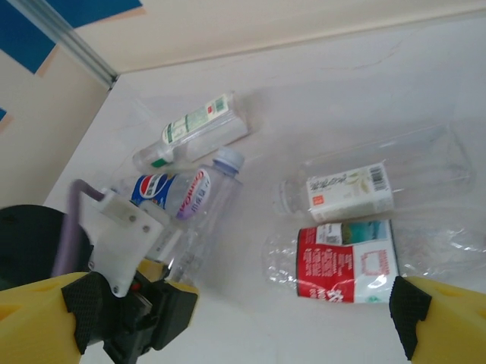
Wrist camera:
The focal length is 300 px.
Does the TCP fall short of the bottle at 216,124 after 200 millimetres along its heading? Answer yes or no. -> yes
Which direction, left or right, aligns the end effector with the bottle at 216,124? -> left
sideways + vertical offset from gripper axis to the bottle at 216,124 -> left by 40 millimetres, down by 47 millimetres
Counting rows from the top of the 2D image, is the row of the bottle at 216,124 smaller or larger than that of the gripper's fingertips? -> smaller
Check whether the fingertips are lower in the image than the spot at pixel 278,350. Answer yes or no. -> no
